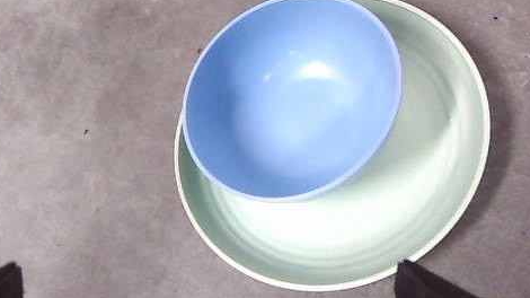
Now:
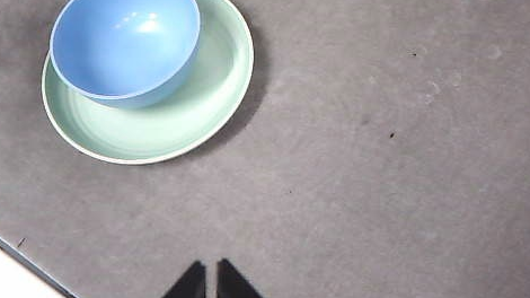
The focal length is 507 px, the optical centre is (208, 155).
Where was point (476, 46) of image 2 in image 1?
out of view
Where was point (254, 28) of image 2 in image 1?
hidden
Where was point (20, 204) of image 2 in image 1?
[44, 276]
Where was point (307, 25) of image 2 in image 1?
hidden
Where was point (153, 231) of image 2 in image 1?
out of view
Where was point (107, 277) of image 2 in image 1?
out of view
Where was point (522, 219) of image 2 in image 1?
out of view
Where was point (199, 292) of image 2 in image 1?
on the gripper
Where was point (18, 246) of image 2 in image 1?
out of view
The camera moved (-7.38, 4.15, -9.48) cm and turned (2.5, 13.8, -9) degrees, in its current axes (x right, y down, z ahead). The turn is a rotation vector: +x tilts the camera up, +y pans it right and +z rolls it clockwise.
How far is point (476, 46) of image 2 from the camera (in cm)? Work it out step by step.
Match in image 1: out of view, so can't triangulate
Depth by eye: about 44.8 cm
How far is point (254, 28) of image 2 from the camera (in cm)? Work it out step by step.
Match in image 1: hidden, so can't triangulate
Depth by eye: about 49.4 cm
